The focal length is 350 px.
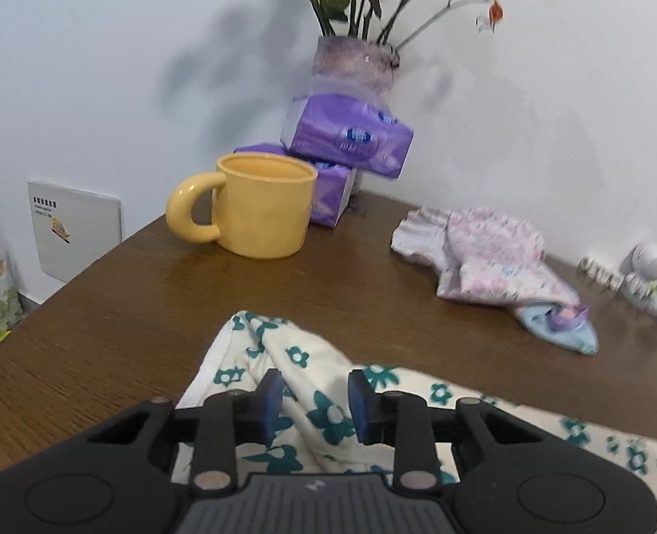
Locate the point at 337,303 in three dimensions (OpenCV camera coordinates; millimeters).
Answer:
(8, 30, 285)

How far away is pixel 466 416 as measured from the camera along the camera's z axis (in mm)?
84

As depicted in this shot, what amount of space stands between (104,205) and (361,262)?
0.72 metres

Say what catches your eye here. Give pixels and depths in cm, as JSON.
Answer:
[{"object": "pink floral garment", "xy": [492, 256], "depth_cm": 35.6}, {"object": "yellow mug", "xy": [265, 204], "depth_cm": 29.4}]

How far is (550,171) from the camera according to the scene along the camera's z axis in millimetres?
538

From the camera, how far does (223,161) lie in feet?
1.02

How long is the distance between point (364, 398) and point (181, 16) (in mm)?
746

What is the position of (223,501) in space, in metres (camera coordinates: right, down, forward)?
(-0.018, 0.041, 0.049)

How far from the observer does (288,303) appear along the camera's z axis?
27.1 centimetres

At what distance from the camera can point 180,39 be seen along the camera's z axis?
54.2 centimetres

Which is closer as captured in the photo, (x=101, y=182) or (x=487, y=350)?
(x=487, y=350)

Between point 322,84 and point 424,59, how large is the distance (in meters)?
0.26

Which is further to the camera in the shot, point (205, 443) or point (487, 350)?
point (487, 350)

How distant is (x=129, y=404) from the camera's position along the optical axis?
0.16 metres

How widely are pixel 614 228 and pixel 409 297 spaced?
581 mm

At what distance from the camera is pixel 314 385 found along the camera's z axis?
17.4 cm

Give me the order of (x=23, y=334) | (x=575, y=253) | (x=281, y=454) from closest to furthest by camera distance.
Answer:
(x=281, y=454), (x=23, y=334), (x=575, y=253)

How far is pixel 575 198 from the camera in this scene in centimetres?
54.6
